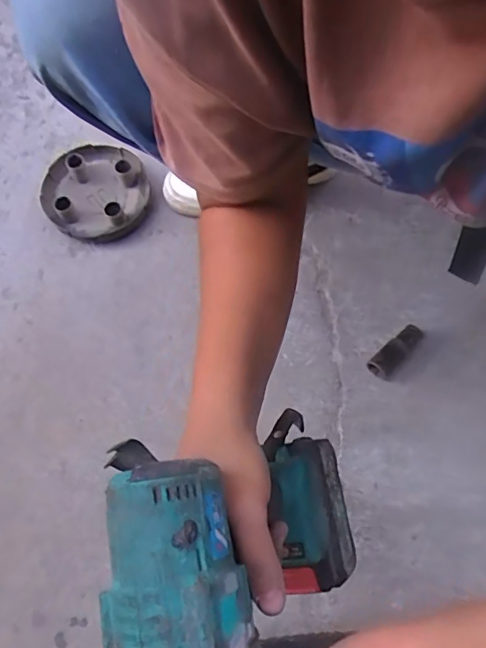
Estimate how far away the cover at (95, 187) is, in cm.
70.0
